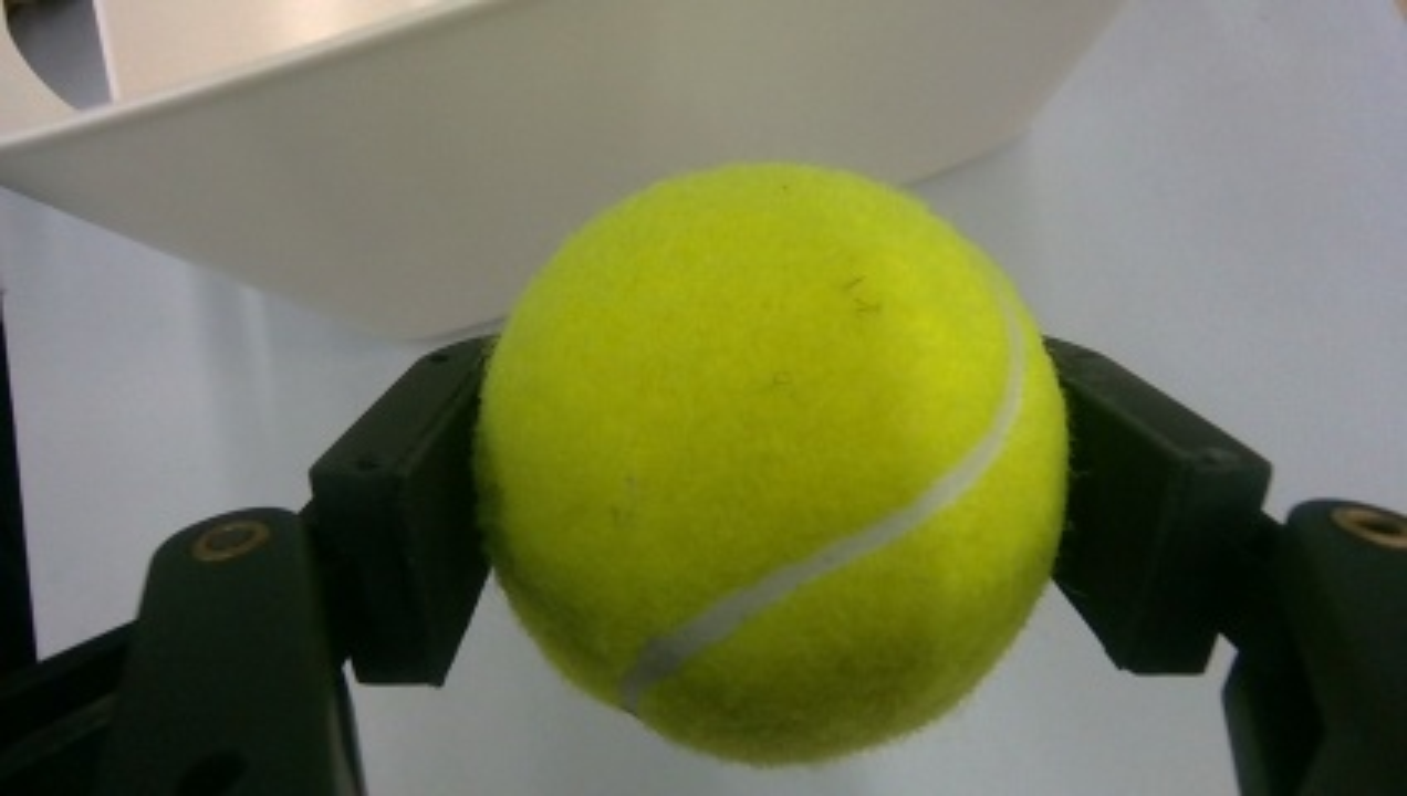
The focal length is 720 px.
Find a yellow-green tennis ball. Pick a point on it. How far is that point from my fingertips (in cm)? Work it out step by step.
Where the fingertips would meet: at (759, 439), depth: about 11.2 cm
Yellow-green tennis ball: at (768, 449), depth: about 6.7 cm
Ahead = object depth - fingertip depth = 6.7 - 11.2 = -4.5 cm
Right of the fingertips: about -0.3 cm
Down from the fingertips: about -0.2 cm
Total distance = sqrt(ahead^2 + right^2 + down^2) = sqrt((-4.5)^2 + (-0.3)^2 + (-0.2)^2) = 4.5 cm
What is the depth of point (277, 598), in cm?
6.2
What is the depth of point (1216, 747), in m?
0.209
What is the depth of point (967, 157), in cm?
23.0
